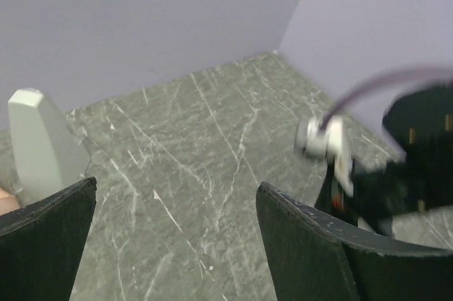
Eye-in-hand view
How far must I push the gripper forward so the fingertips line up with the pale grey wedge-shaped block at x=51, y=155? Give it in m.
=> about 0.175 m
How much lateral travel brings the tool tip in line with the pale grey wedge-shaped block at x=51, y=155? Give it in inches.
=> 7.8 in left
